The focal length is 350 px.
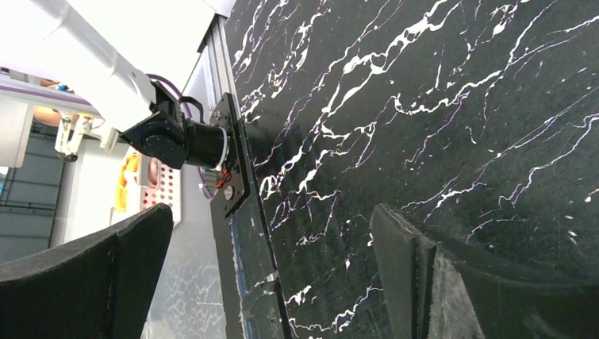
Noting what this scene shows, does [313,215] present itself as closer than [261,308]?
Yes

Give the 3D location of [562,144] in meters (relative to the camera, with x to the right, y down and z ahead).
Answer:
(0.135, -0.013, 0.178)

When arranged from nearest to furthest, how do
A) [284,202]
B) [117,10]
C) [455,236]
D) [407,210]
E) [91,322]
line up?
[91,322]
[455,236]
[407,210]
[284,202]
[117,10]

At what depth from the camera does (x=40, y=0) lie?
11.44 inches

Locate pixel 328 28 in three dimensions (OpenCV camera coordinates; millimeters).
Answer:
(31, -147, 361)

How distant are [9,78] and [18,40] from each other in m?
0.46

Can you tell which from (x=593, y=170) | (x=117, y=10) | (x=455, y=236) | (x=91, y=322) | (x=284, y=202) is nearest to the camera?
(x=91, y=322)

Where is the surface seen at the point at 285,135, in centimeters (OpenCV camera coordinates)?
(-1.7, -3.9, 39.4)

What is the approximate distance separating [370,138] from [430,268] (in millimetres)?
204

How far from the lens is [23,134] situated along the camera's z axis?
940mm

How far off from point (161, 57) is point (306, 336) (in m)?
0.63

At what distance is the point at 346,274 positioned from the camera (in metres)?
0.28

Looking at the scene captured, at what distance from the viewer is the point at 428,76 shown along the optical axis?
0.825 feet

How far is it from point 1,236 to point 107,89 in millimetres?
2199

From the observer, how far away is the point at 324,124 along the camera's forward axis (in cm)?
34.0

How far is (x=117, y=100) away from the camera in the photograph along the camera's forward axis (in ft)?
1.23

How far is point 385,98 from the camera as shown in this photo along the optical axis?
0.28m

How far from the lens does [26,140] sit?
3.122ft

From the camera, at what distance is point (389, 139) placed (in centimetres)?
27.0

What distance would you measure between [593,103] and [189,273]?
55.9 centimetres

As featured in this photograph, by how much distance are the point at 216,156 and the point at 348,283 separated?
0.28 metres

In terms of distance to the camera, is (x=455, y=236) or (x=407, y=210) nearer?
(x=455, y=236)

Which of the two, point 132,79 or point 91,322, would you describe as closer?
point 91,322
